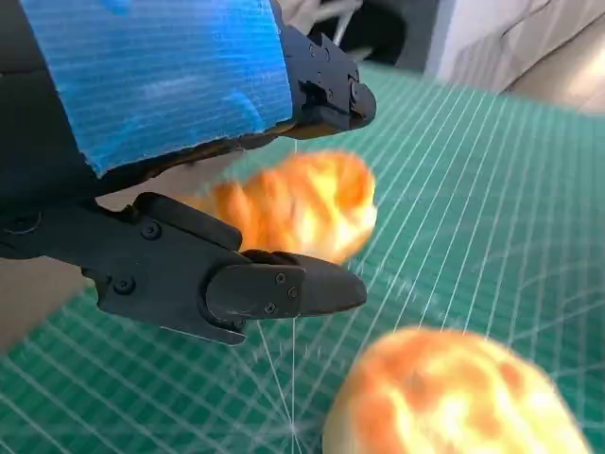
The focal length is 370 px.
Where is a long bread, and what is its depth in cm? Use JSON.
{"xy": [306, 202], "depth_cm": 17.0}
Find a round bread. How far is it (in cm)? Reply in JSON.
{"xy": [453, 393], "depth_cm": 9.7}
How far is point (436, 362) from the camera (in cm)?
10.5
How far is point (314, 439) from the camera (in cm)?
13.3
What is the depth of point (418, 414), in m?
0.095
